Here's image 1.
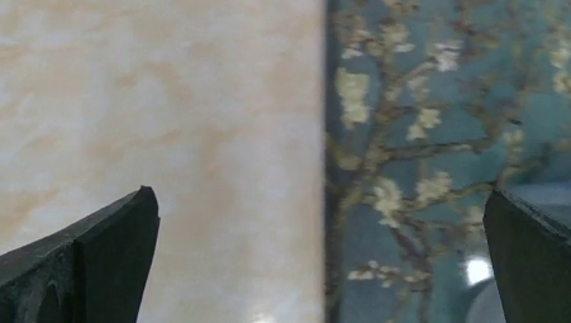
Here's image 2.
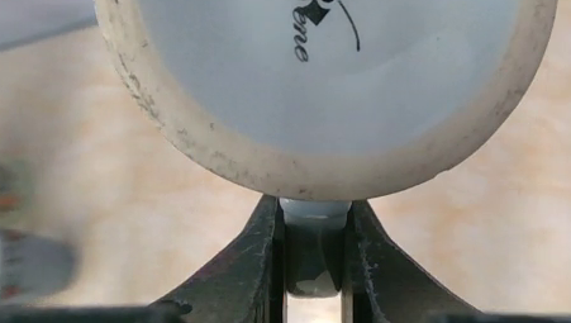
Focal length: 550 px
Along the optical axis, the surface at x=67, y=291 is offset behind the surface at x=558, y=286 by 24.4 centimeters.
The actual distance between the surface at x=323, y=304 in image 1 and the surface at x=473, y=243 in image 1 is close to 11.3 centimeters.
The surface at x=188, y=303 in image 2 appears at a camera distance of 7.9 centimeters.
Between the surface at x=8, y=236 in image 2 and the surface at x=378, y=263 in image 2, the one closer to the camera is the surface at x=378, y=263 in image 2.
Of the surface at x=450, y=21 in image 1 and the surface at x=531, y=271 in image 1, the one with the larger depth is the surface at x=450, y=21 in image 1.
